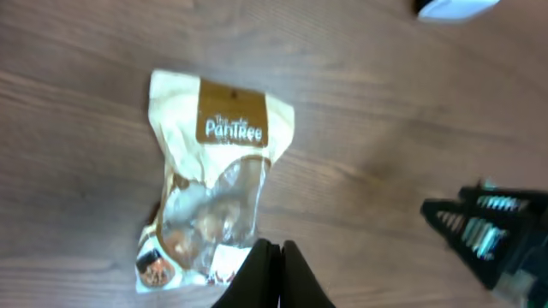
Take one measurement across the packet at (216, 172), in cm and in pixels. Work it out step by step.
Physical span ≈ 20.8 cm
Edges: (208, 283), (223, 85)
Span in pixels = √((223 − 208)² + (283 − 85)²) = 199 px
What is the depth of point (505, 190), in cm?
29.7
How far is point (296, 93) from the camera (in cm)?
32.8
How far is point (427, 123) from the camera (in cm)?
39.5
